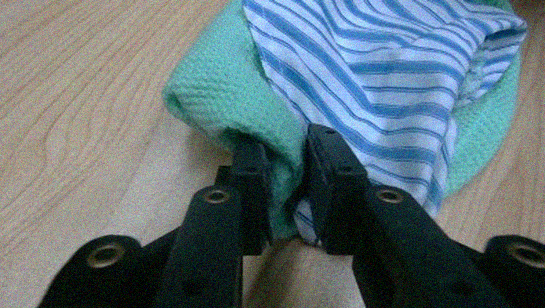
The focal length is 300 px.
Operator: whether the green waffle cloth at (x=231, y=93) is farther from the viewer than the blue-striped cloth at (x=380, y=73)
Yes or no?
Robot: No.
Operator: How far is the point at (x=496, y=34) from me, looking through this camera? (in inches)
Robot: The depth is 5.4 inches.
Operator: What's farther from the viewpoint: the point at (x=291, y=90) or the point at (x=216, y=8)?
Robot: It's the point at (x=216, y=8).
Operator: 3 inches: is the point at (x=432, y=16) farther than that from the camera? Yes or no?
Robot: Yes.
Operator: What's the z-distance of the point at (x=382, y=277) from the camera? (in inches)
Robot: The point at (x=382, y=277) sits about 2.5 inches away.
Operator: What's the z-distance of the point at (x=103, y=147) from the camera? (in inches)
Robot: Close to 4.4 inches.
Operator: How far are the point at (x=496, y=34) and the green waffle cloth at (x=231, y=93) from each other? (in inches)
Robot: They're about 5.0 inches apart.
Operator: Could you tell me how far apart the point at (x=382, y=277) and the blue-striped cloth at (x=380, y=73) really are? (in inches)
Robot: Just about 3.3 inches.
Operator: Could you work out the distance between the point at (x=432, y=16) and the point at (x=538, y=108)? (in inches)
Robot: About 2.5 inches apart.
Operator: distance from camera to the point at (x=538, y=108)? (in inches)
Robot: Estimated at 5.5 inches.
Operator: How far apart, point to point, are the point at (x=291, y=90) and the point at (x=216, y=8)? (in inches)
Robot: Roughly 3.1 inches.
